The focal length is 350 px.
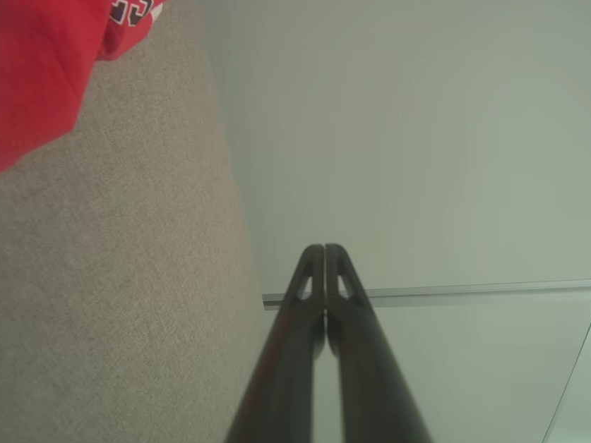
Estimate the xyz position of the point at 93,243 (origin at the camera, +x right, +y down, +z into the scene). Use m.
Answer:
(-0.107, 0.012, 0.193)

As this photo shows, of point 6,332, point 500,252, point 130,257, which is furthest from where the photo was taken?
point 500,252

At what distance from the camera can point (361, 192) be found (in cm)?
77.4

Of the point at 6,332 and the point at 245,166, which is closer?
the point at 6,332

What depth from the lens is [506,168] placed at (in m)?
0.723

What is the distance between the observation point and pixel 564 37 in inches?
23.63

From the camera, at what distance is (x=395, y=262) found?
0.849 m

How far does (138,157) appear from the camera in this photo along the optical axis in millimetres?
235

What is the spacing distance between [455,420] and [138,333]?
48.45 inches

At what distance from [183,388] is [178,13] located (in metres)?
0.320

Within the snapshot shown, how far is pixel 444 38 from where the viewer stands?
2.046 ft

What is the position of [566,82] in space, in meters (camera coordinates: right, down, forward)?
(0.540, -0.281, 0.634)

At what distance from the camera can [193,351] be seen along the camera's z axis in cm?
28.9

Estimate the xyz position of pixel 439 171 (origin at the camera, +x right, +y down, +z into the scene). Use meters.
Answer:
(0.316, -0.111, 0.737)

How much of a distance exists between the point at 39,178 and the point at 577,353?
1.282 metres

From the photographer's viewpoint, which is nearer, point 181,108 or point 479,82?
point 181,108

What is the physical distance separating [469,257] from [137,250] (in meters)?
0.808

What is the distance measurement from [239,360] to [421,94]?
1.926 feet

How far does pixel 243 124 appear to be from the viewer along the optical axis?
0.728 meters

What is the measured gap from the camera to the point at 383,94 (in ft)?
2.226

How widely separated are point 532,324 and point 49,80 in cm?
112.7

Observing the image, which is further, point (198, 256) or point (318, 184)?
point (318, 184)

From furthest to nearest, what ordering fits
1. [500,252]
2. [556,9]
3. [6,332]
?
[500,252] > [556,9] > [6,332]
